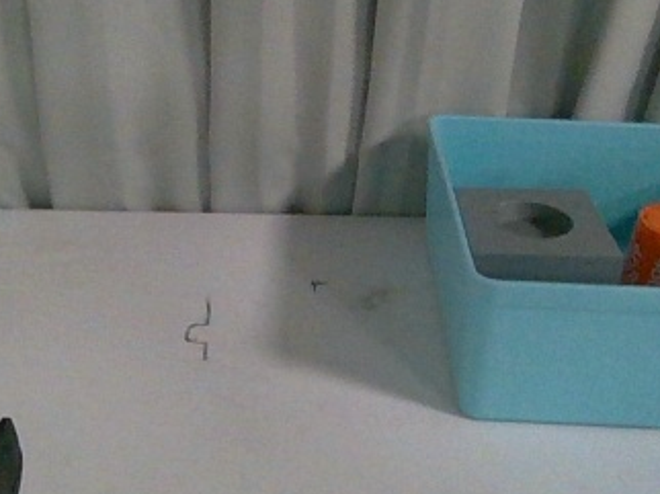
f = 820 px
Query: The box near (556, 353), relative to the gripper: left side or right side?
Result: Easy: right.
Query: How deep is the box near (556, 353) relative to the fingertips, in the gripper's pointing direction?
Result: Looks like 28.4 cm.
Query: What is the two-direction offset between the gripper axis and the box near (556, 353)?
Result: It's 15.3 cm to the right and 20.0 cm down.
